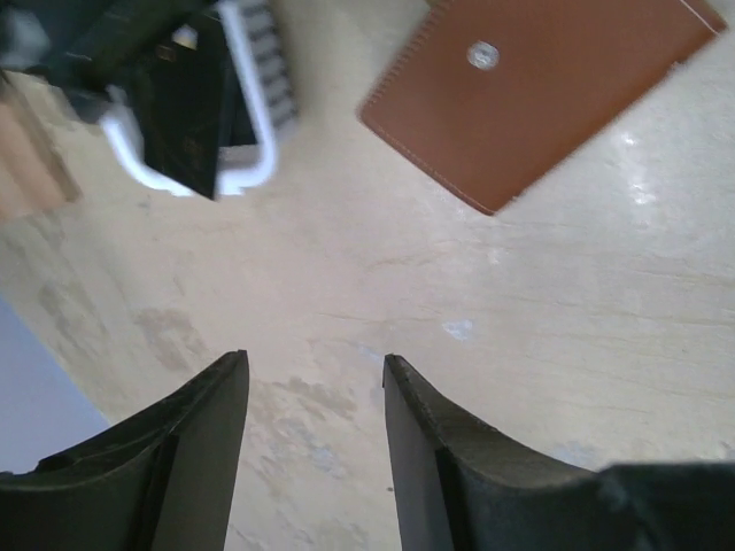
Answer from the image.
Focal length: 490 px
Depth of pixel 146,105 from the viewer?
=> 9.5 in
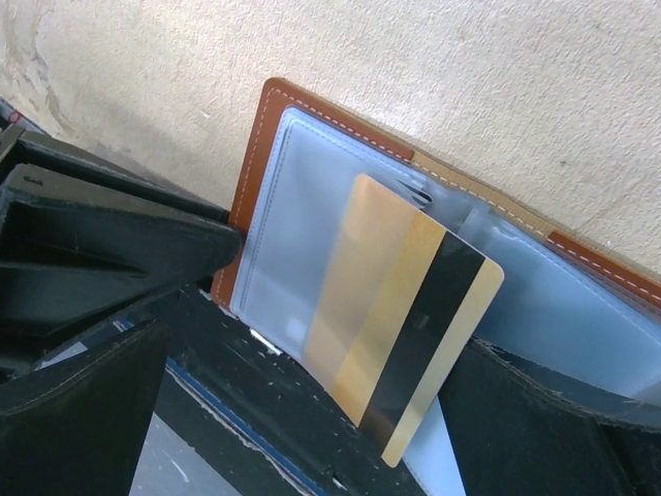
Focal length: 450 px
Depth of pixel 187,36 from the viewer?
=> 6.5 in
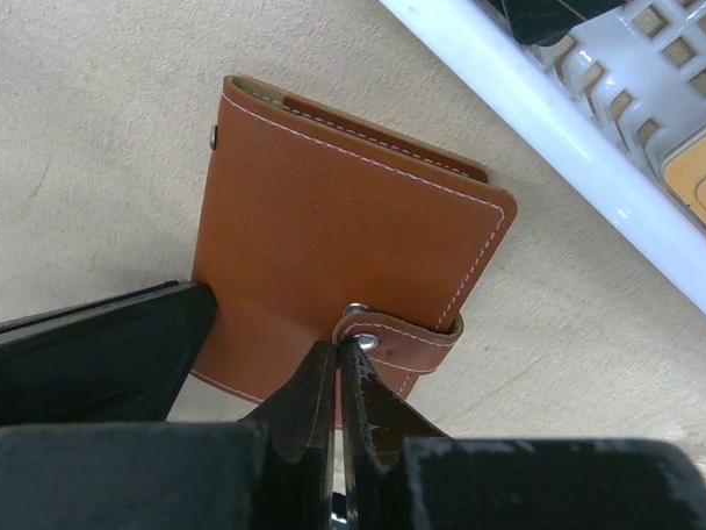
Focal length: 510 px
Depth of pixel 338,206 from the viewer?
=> 5.1 in
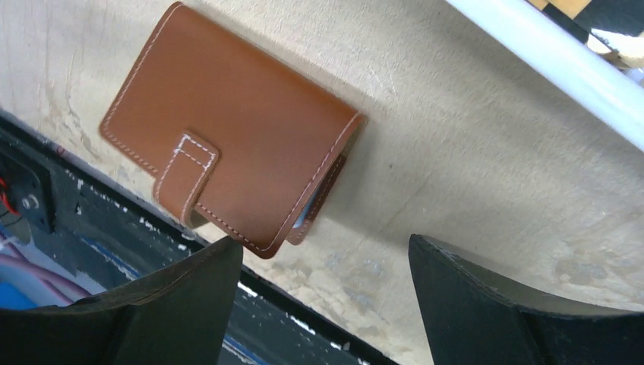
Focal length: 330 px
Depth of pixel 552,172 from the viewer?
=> 4.6 in
